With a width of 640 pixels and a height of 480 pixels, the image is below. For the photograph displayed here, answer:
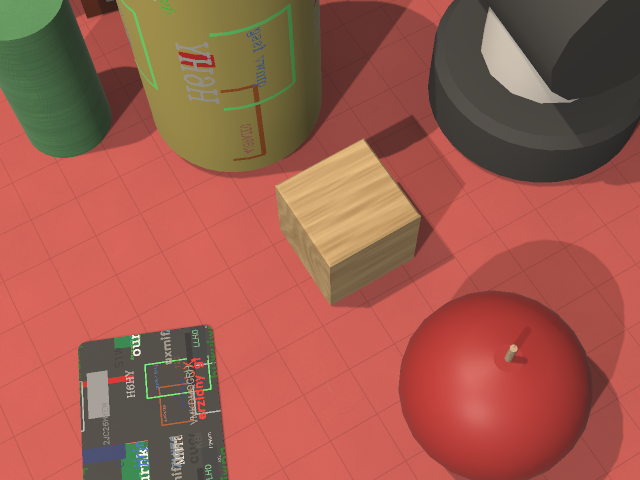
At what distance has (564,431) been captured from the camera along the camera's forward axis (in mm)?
316

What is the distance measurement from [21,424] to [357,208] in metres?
0.155

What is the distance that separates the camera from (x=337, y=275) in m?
0.365

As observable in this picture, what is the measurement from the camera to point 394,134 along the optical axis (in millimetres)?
424

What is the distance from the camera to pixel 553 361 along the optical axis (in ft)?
1.035

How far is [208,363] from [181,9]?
0.141m

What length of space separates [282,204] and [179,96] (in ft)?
0.188

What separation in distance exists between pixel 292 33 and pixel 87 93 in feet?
0.331

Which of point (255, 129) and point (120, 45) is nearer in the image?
point (255, 129)

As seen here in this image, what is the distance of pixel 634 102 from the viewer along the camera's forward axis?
388mm

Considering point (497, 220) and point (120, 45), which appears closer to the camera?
point (497, 220)

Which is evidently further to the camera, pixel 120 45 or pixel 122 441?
pixel 120 45

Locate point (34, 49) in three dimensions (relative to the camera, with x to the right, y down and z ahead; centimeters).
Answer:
(-10.6, -7.0, 35.4)

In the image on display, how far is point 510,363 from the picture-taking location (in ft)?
1.027

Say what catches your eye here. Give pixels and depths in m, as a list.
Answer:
- cube (347, 220): 0.361 m

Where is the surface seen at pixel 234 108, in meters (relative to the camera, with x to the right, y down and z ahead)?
(-0.033, -0.050, 0.366)

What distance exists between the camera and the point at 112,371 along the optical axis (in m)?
0.378

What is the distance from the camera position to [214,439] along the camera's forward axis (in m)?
0.366
